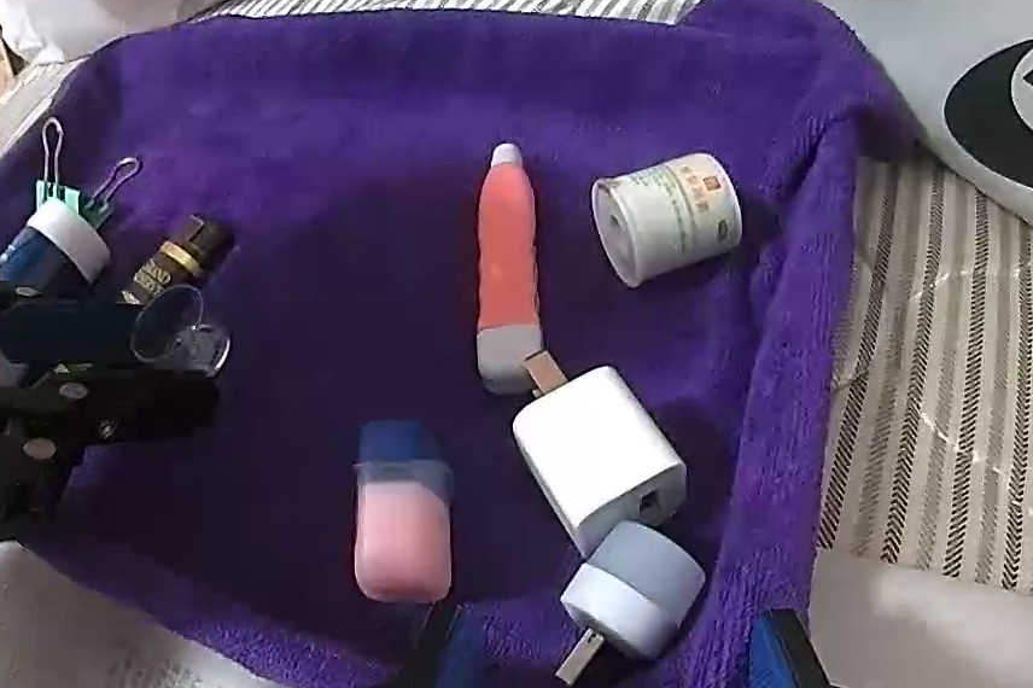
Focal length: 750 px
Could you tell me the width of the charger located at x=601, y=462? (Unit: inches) approx. 1.0 inches
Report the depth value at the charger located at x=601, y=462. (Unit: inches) approx. 5.8 inches
